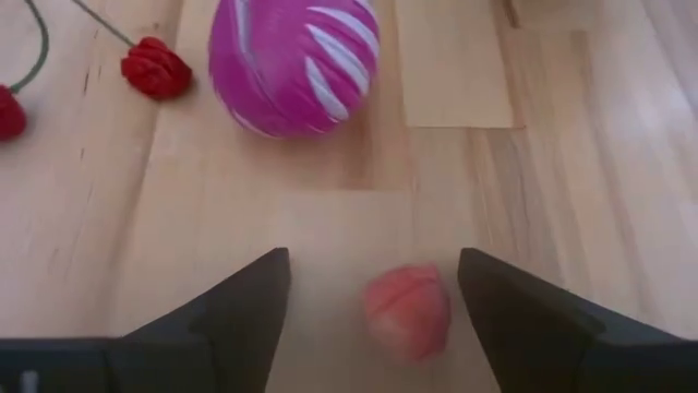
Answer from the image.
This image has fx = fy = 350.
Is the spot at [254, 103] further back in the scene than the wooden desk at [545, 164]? No
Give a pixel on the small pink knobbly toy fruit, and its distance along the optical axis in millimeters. [406, 311], 96 millimetres
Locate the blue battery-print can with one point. I don't see any blue battery-print can in this image.
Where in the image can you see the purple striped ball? [291, 60]
